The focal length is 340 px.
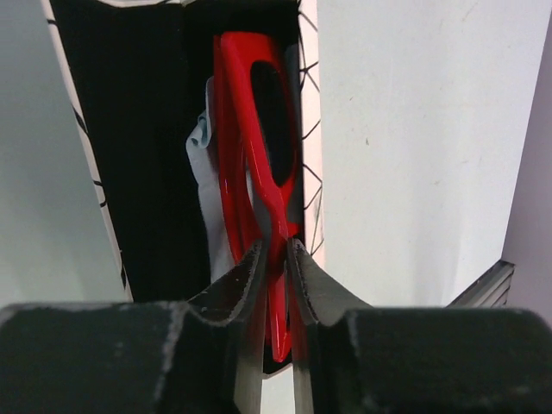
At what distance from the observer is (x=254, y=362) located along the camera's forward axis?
9.2 centimetres

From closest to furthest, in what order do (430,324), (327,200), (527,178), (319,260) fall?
(430,324) < (319,260) < (327,200) < (527,178)

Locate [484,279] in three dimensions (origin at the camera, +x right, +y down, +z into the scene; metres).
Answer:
(0.306, 0.104, 0.500)

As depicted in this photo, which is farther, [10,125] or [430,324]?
[10,125]

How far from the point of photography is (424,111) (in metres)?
0.266

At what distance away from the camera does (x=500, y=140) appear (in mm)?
403

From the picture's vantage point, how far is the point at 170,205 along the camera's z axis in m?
0.138

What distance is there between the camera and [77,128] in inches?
4.43

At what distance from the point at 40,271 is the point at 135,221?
0.035 m

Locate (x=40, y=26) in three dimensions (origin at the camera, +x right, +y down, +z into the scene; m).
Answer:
(-0.072, -0.055, 0.101)

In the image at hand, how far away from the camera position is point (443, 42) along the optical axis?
0.863 ft

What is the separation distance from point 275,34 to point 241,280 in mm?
93

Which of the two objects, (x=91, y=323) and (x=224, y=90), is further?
(x=224, y=90)

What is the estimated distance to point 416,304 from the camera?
0.339 meters

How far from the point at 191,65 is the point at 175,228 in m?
0.065

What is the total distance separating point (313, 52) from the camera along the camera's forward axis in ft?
0.441

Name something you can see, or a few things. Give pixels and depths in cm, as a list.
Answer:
- cloth (199, 163): 13.1 cm
- sunglasses (235, 137): 12.4 cm
- open case (309, 103): 13.7 cm

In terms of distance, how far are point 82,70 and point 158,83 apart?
0.082 feet
